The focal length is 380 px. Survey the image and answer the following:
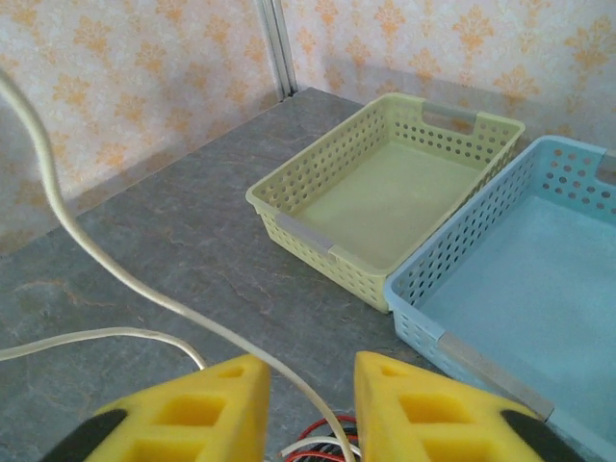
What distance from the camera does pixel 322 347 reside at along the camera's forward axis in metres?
0.381

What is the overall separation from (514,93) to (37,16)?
26.76 inches

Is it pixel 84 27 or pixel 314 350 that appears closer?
pixel 314 350

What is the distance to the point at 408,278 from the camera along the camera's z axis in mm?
343

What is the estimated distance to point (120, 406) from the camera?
0.065 metres

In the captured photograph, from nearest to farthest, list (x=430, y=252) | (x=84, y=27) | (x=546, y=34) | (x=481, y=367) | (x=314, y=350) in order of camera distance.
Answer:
1. (x=481, y=367)
2. (x=430, y=252)
3. (x=314, y=350)
4. (x=546, y=34)
5. (x=84, y=27)

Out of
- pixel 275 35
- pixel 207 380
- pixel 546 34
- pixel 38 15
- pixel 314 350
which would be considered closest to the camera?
pixel 207 380

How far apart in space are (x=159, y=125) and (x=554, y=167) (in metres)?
0.661

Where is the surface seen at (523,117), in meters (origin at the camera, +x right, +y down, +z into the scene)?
(0.286, -0.149, 0.505)

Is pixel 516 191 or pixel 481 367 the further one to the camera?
pixel 516 191

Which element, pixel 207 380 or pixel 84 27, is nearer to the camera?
pixel 207 380

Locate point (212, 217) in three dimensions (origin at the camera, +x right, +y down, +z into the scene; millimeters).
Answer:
(-148, -16, 560)

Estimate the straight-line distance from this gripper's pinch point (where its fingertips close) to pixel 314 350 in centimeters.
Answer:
30.0

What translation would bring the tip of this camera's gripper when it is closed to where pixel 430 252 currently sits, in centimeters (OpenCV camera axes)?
(11.0, -1.2, 25.6)

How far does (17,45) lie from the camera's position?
541 mm

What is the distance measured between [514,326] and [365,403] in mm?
338

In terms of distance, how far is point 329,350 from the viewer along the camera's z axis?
0.377 m

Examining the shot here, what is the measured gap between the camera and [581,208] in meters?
0.434

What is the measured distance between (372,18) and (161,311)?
21.24 inches

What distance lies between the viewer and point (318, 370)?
365 millimetres

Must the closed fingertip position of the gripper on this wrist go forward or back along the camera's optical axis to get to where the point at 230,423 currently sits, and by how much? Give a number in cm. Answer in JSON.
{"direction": "back", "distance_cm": 3.3}

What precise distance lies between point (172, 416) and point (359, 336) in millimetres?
331

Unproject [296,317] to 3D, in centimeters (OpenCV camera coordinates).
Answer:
(-1.6, 9.8, 41.2)

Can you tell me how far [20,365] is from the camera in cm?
42.9

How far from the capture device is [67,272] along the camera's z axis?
0.528 m

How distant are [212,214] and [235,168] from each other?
112 mm

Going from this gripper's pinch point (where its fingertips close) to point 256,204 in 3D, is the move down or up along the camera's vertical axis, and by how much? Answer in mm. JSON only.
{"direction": "up", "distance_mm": 62}
